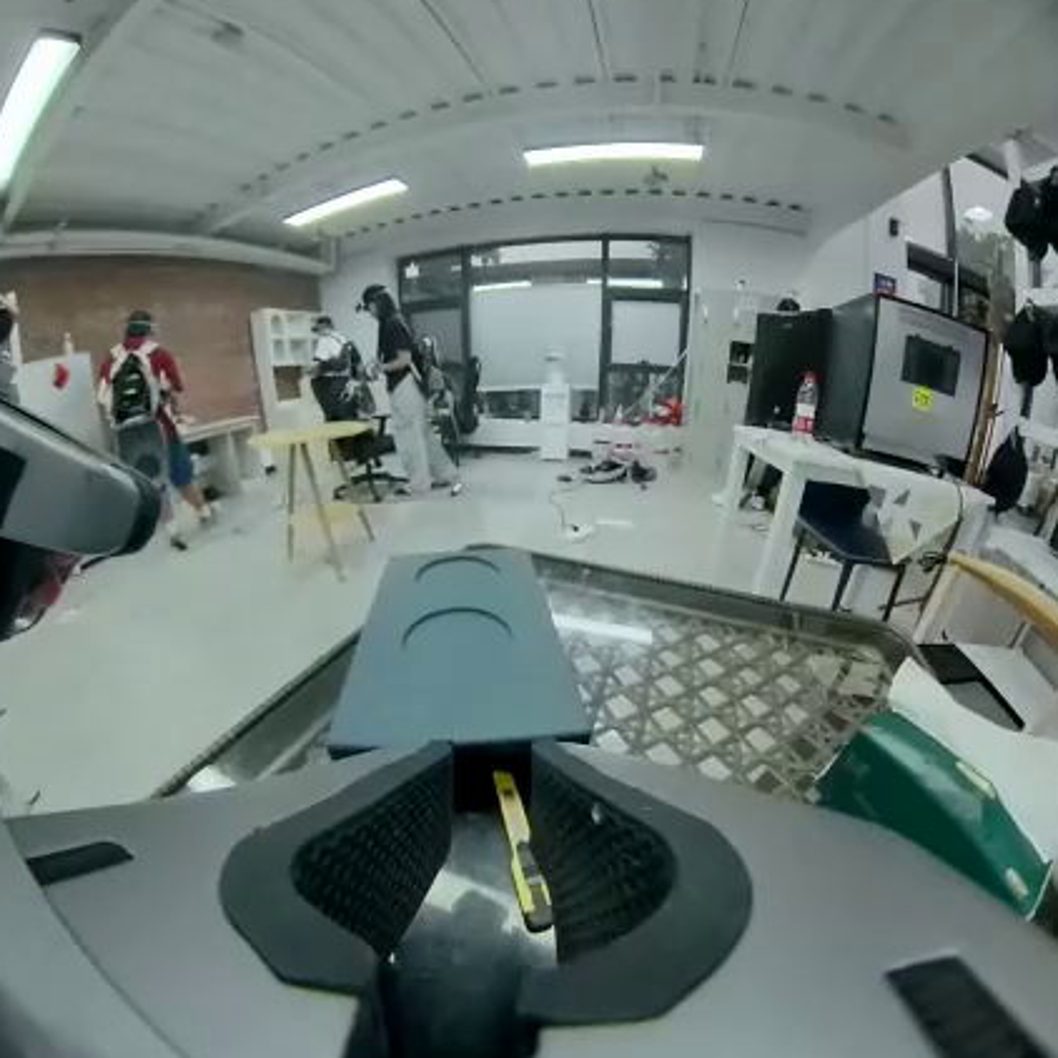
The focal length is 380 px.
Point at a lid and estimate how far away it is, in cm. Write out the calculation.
Position in the image: (455, 653)
Endpoints: (354, 654), (562, 642)
Size in the image = sqrt((562 - 354)^2 + (654 - 642)^2) = 208 px
Physical size ≈ 14.9 cm
Depth = focal length * physical size / size in the image = 380 * 14.9 / 208 = 27.2 cm
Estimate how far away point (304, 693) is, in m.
0.313
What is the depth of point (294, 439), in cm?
148.9
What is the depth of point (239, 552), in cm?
213.5
